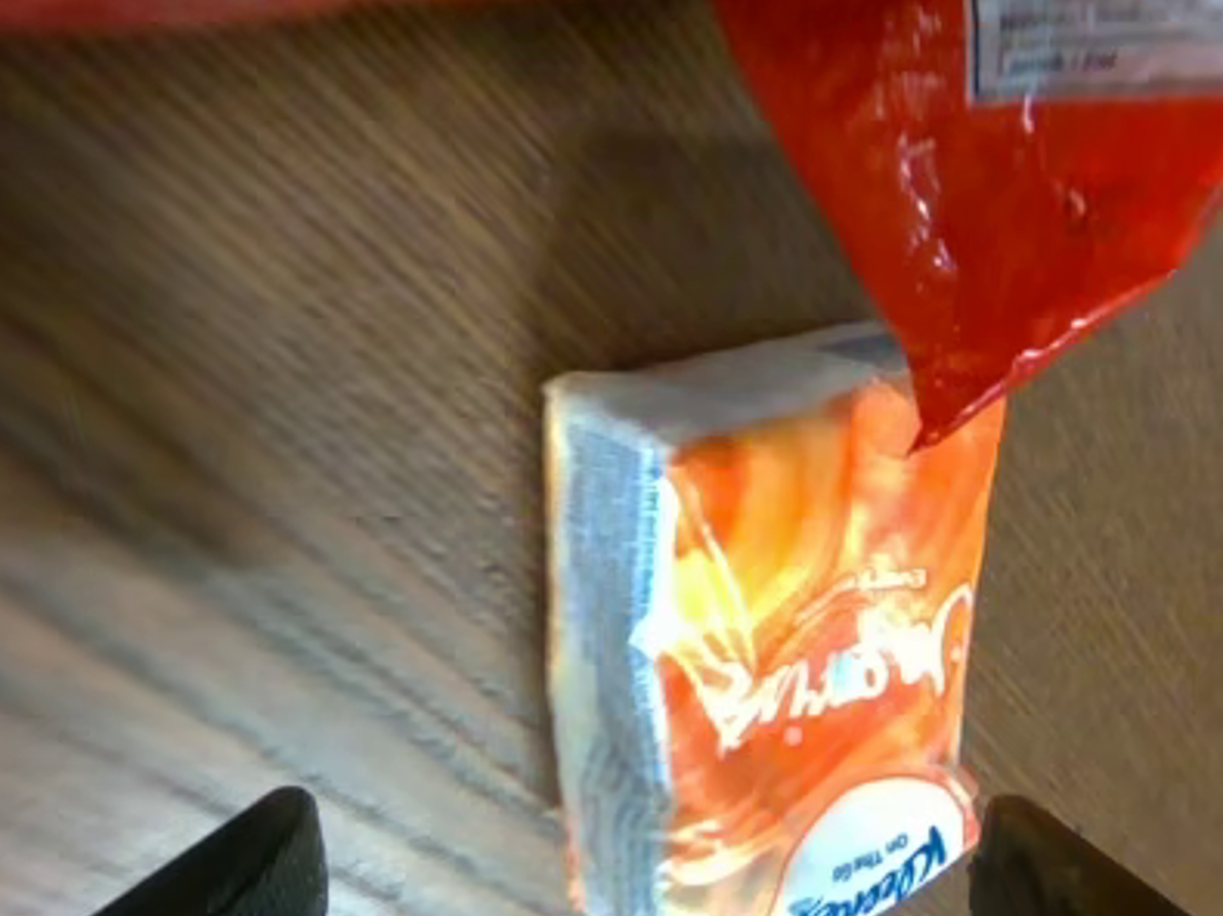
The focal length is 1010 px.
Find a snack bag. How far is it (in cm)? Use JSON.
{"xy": [766, 543], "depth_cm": 10.3}
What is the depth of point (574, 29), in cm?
11.0
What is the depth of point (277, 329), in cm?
10.6
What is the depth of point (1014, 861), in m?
0.08
